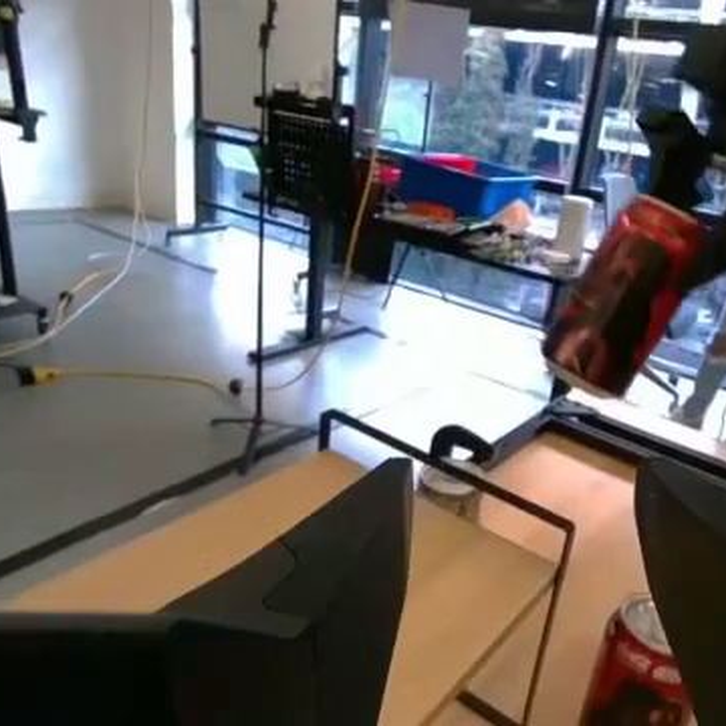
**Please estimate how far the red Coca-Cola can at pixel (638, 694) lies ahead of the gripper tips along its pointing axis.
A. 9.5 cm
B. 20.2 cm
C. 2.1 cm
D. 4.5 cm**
B. 20.2 cm

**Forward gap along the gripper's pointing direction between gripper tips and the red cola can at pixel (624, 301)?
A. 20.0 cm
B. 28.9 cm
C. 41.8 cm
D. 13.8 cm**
B. 28.9 cm

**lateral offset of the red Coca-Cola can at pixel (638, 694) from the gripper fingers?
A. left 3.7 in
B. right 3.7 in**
B. right 3.7 in

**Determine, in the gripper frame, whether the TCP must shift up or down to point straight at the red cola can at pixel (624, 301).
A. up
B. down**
B. down

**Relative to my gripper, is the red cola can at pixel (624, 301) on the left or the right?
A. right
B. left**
A. right

